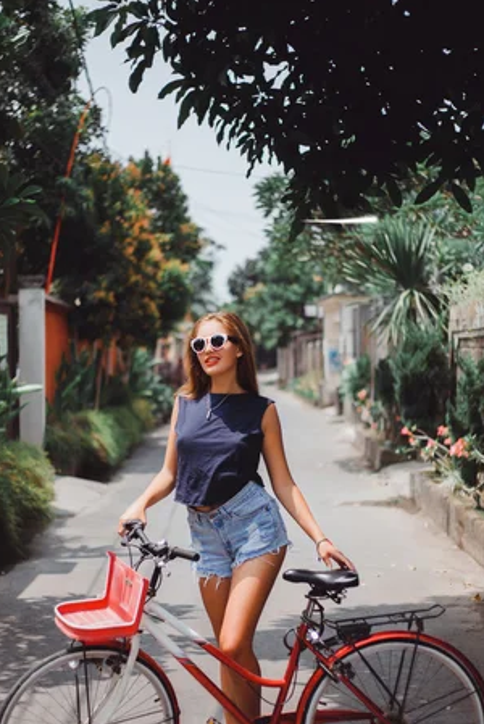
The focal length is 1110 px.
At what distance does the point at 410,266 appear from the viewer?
17.1 metres

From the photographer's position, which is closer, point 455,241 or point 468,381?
point 468,381

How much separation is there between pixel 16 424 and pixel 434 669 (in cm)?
1107

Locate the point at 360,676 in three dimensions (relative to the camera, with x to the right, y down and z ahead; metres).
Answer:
(0.43, 1.14, 3.99)

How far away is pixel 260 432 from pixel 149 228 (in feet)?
63.3

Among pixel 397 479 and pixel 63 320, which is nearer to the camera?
pixel 397 479

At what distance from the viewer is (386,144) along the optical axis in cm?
542

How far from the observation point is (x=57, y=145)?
16.4 m

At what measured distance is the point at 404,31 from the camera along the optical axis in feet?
17.5

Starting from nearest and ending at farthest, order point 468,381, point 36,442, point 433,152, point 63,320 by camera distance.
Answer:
point 433,152 < point 468,381 < point 36,442 < point 63,320

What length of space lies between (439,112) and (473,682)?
9.14 feet

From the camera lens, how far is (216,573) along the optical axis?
427 centimetres

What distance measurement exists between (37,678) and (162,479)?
975 mm

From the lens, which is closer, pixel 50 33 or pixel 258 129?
pixel 258 129

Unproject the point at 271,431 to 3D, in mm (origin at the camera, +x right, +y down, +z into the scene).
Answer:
(117, 273, 4348)

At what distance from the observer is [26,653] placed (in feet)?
21.5

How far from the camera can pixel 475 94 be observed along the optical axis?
17.5 ft

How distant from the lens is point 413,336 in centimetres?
1611

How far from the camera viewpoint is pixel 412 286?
56.5 feet

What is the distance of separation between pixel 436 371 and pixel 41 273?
7.04 m

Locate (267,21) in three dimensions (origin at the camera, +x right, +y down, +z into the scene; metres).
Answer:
(0.12, -1.60, 5.28)

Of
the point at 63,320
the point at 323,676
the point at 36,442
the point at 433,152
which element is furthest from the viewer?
the point at 63,320

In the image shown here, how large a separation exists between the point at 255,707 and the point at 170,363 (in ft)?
120
